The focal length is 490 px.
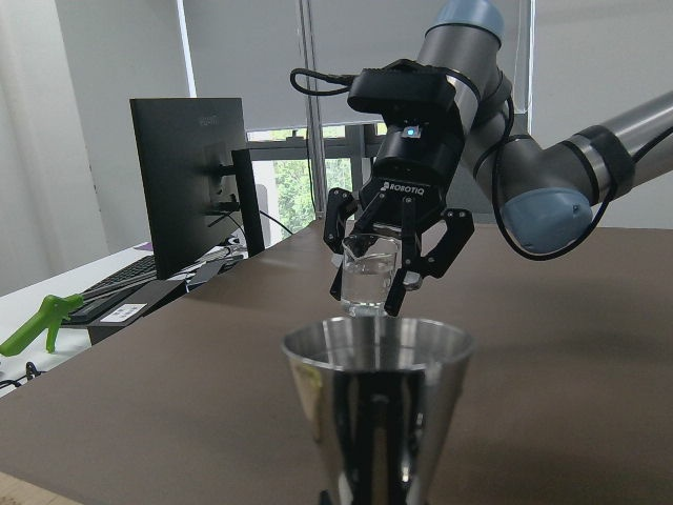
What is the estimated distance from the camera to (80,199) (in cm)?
225.5

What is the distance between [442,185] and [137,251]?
1.391 metres

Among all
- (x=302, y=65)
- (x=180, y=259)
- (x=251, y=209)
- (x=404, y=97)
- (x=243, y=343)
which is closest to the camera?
(x=404, y=97)

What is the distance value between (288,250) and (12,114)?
189.0 centimetres

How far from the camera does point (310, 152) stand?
1.320 metres

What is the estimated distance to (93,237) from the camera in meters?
2.309

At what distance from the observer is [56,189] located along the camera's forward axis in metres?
2.285

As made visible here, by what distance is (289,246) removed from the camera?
3.776 ft

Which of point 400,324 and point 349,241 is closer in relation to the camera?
point 400,324

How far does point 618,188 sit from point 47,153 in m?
2.404

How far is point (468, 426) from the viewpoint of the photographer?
480 millimetres

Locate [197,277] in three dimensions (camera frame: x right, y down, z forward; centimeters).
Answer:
(-32.3, 5.1, 113.1)

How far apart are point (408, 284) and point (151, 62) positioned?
2.524 m

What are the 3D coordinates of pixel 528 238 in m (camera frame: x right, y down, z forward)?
(0.197, -0.017, 0.504)

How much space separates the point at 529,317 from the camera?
70.0 centimetres

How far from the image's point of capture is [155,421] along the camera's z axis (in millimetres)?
529

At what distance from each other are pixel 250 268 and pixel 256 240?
0.143 meters

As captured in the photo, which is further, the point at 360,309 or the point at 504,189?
the point at 504,189

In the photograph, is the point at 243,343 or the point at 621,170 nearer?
the point at 621,170

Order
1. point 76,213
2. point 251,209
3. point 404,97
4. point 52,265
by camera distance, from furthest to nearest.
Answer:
point 52,265 → point 76,213 → point 251,209 → point 404,97

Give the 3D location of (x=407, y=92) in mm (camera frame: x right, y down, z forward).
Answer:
(54, -125, 375)

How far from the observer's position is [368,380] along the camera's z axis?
0.403ft

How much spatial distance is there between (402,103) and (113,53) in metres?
2.328
